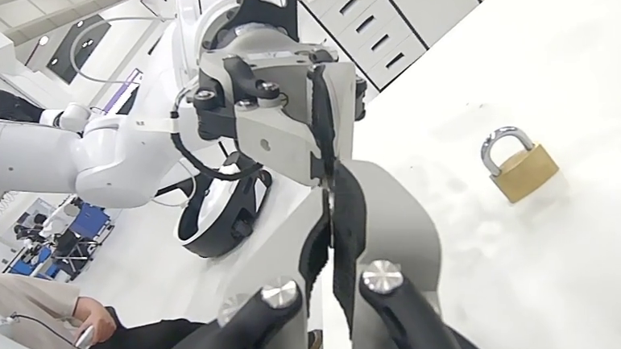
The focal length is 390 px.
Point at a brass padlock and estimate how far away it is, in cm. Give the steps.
Location: (520, 171)
Endpoints: (491, 178), (536, 143)
Span in pixels = sqrt((536 - 491)^2 + (178 - 143)^2) = 57 px
Real span ≈ 4.1 cm
Distance from the camera = focal length * real span / span in pixels = 390 * 4.1 / 57 = 28.1 cm
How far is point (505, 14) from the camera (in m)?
0.498
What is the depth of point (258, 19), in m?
0.253
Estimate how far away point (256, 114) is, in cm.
16.7
